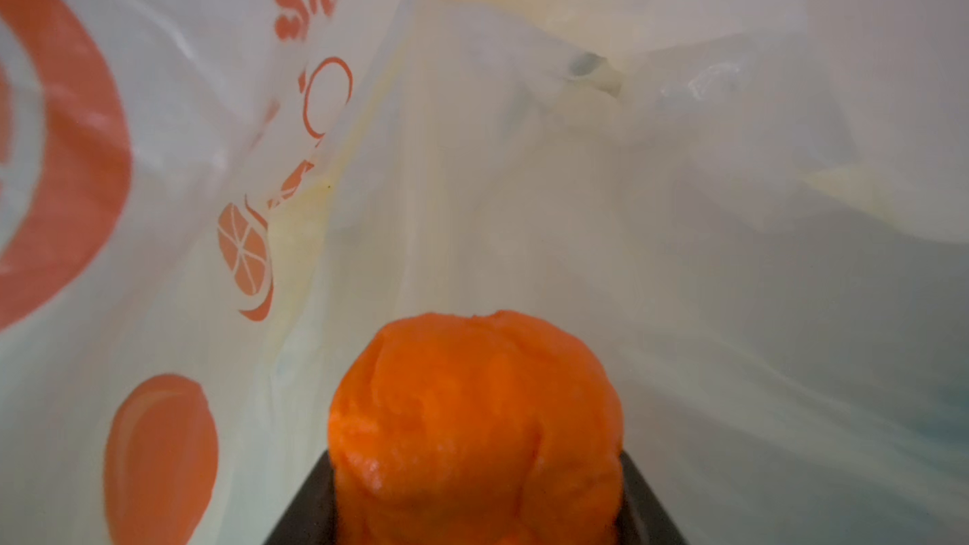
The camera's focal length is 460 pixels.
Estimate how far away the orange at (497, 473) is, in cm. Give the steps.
Physical span ≈ 4.6 cm
Edges: (334, 473), (622, 473)
Span in the image = 622 - 334 = 288 px
Distance from the camera = focal length × physical span / span in the image = 460 × 4.6 / 288 = 7.3 cm
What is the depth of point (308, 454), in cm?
24.5
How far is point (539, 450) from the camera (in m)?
0.071
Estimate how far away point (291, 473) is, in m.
0.240
